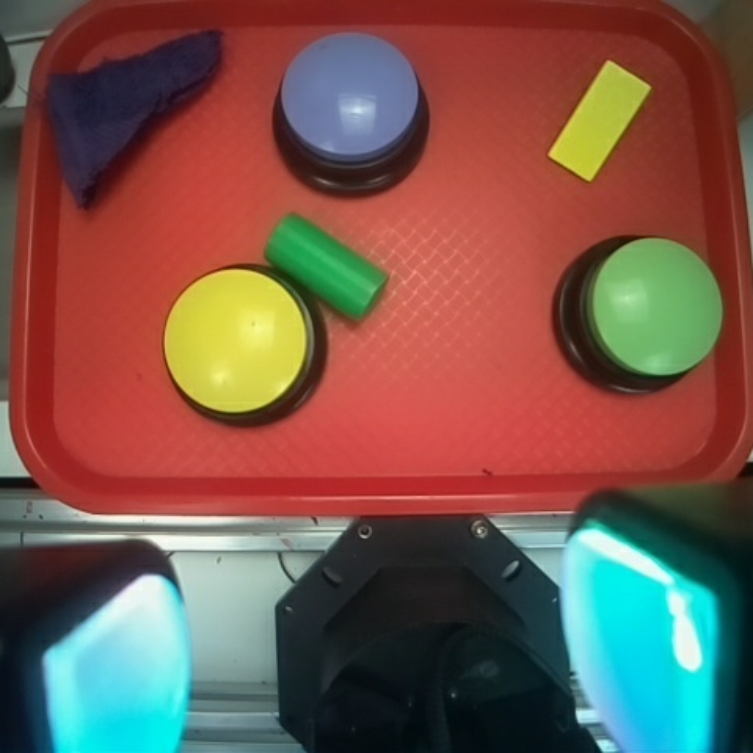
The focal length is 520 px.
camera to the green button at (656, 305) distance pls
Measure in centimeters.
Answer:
25.3 cm
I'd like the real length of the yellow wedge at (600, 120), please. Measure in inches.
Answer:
2.5 in
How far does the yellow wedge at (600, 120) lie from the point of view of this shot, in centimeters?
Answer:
28.2 cm
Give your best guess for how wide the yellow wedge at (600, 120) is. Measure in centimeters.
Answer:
3.1 cm
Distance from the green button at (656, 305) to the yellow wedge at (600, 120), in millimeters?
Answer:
114 mm
